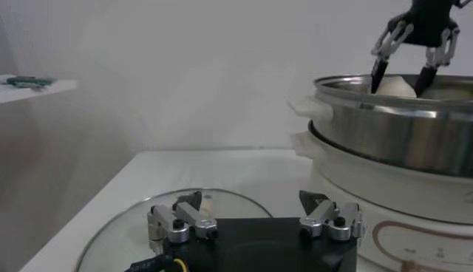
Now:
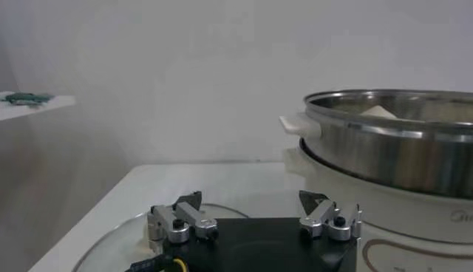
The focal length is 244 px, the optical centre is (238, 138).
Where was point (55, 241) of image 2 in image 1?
[59, 227]
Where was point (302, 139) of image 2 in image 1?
[311, 122]
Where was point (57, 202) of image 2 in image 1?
[60, 188]
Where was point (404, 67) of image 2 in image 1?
[411, 54]
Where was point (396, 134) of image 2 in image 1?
[409, 114]
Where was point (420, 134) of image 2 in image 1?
[435, 113]
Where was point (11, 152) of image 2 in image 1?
[13, 138]
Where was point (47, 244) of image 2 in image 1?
[51, 230]
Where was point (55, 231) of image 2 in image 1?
[58, 217]
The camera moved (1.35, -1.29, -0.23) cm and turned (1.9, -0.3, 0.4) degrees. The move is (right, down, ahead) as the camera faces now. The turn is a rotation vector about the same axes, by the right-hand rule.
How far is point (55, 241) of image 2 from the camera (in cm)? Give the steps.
In image 1: (59, 227)
Lens distortion: small
With the camera's turn undone = (59, 227) rotated by (-1.9, 0.3, -0.4) degrees = (59, 237)
Shift in x = 59 - 55 = 4 px, too small to triangulate
Depth ≈ 80.5 cm
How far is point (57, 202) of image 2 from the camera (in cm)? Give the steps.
In image 1: (60, 188)
Lens distortion: small
With the camera's turn undone = (60, 188) rotated by (-1.9, 0.3, -0.4) degrees = (61, 198)
Shift in x = 61 - 57 = 4 px, too small to triangulate
Depth ≈ 76.1 cm
